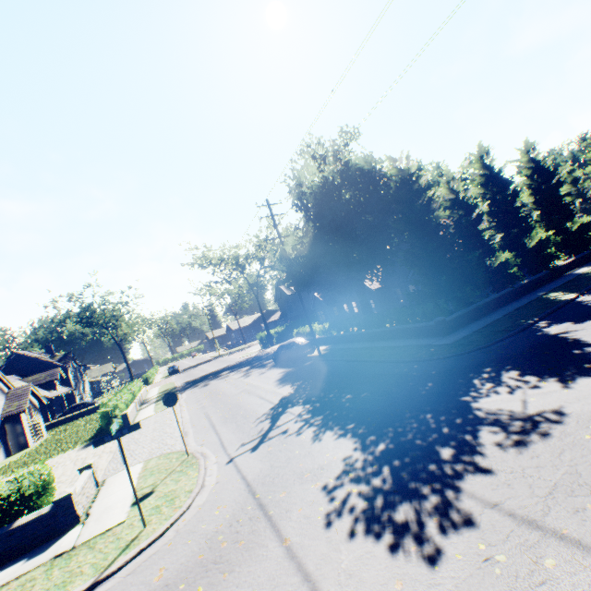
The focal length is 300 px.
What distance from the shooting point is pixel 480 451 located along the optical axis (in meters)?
5.65

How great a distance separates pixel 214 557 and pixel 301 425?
4.96m

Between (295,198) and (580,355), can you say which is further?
(295,198)

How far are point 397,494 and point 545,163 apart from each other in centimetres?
2928

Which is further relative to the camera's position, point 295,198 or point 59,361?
point 59,361

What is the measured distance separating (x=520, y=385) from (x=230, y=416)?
11.4 meters

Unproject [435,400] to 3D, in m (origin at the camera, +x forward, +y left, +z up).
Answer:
(8.36, -3.96, -2.96)

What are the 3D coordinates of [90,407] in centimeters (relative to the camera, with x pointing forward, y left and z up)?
(3525, 2451, -1338)

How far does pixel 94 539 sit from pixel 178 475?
238cm

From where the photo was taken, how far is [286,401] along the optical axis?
13.2 meters

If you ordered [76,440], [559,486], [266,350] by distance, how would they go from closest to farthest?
[559,486], [76,440], [266,350]

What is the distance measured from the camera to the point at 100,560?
20.1 feet

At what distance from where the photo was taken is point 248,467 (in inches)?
321

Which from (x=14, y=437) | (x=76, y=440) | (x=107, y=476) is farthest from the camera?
(x=14, y=437)

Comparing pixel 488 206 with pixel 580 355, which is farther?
pixel 488 206

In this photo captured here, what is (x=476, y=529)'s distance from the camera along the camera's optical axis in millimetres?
4090

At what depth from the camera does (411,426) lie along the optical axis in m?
7.41

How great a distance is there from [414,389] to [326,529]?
5808 millimetres

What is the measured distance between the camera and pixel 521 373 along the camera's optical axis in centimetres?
820

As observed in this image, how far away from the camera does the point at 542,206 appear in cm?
2414

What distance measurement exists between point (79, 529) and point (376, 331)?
54.3 ft

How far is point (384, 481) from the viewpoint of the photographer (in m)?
5.70

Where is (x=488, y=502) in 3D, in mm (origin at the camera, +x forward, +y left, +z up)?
(4453, -2915, -3124)
